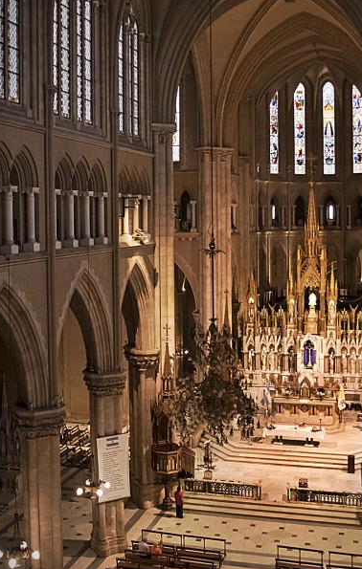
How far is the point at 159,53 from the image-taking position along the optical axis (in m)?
26.7

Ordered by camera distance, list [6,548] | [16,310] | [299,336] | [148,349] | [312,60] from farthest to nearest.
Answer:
1. [312,60]
2. [299,336]
3. [148,349]
4. [6,548]
5. [16,310]

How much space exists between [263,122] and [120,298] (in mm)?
27137

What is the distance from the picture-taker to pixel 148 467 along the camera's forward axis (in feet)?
85.3

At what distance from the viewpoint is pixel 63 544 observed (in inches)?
898

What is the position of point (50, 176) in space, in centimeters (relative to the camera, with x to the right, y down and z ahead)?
(-308, -256, 1876)

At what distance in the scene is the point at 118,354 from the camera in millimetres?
22849

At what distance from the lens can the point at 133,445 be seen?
85.6ft

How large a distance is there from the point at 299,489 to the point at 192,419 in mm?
8322

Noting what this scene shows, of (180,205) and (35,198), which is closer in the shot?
(35,198)

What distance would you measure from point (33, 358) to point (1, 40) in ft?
23.4

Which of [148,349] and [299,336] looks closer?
[148,349]

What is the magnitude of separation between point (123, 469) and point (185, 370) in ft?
55.9

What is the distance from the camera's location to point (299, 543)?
73.3ft

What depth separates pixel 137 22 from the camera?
25.9 metres

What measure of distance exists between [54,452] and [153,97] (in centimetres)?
1335

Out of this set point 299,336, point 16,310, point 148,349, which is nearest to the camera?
point 16,310

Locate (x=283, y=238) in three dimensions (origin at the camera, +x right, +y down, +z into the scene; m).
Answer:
(6.32, -2.82, 48.08)

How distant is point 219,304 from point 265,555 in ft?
48.6

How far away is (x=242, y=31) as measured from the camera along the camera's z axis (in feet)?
109

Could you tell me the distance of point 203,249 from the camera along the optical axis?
34406 millimetres

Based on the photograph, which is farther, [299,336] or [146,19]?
[299,336]

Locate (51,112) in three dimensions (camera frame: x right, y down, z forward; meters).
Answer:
(-3.07, -4.08, 18.80)
